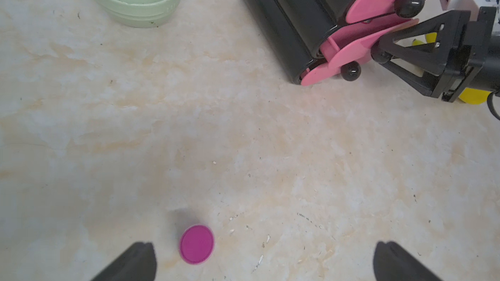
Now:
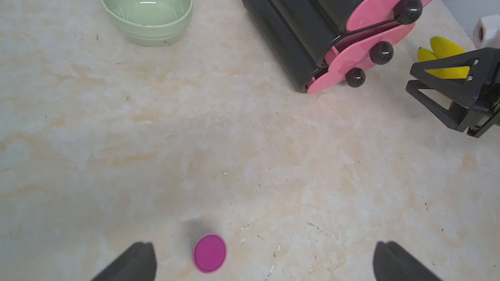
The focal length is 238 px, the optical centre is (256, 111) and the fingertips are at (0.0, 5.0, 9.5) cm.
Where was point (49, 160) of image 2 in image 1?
[25, 146]
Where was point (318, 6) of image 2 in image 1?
out of view
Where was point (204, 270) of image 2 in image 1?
[191, 261]
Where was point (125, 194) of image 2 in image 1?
[108, 182]
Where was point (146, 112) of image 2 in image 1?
[132, 97]
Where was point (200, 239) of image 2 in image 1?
[186, 229]
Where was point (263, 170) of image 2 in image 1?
[254, 159]
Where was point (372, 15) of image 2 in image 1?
[372, 7]
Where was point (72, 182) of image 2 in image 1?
[50, 169]
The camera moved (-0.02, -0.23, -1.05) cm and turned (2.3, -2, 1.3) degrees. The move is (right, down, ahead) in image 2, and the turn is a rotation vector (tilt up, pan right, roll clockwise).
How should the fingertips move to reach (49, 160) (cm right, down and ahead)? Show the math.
In image 1: (25, 146)
Lens distortion: small
With the camera's turn undone = (25, 146) rotated by (-2.3, 2, -1.3) degrees = (40, 160)
Disparity in x = 40 - 49 = -9 px, too small to triangulate
Depth ≈ 25.2 cm
Right of the camera ≈ -22.0 cm
Down from the camera ≈ 4.8 cm
From the fingertips = (right, down, depth) - fingertips = (-22.0, 4.8, 25.2) - (0.0, 5.0, 9.5) = (-22.0, -0.2, 15.7) cm
If I closed now, would that point be between the fingertips? no
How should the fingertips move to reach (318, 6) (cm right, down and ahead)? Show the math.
In image 1: out of view, so can't triangulate
Depth ≈ 28.7 cm
Right of the camera ≈ 7.5 cm
Down from the camera ≈ -12.0 cm
From the fingertips = (right, down, depth) - fingertips = (7.5, -12.0, 28.7) - (0.0, 5.0, 9.5) = (7.5, -17.0, 19.2) cm
If I closed now, would that point be between the fingertips? no
